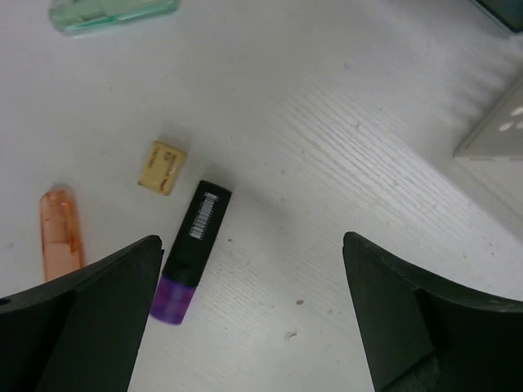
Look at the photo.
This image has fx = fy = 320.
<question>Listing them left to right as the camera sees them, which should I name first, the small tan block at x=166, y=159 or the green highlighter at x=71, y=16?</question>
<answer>the green highlighter</answer>
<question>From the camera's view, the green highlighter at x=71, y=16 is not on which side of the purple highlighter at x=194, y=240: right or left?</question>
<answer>right</answer>
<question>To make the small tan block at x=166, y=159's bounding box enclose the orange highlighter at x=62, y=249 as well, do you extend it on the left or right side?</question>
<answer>left</answer>
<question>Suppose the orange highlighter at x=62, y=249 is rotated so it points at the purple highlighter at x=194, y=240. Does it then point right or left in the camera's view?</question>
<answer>right</answer>
